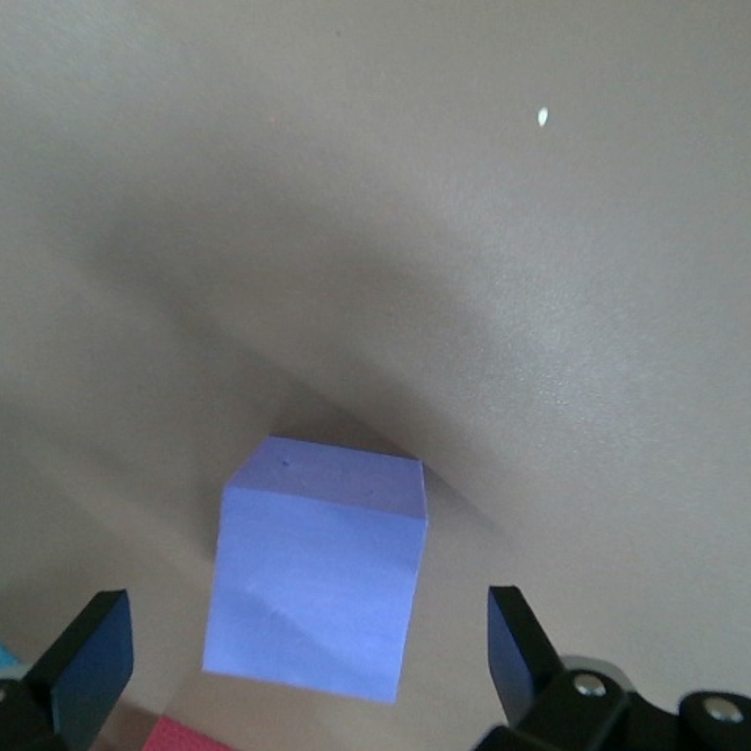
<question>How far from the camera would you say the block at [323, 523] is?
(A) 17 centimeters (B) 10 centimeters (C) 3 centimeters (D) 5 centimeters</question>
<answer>A</answer>
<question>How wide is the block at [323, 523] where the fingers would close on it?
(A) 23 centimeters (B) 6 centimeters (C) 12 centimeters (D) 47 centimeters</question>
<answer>B</answer>
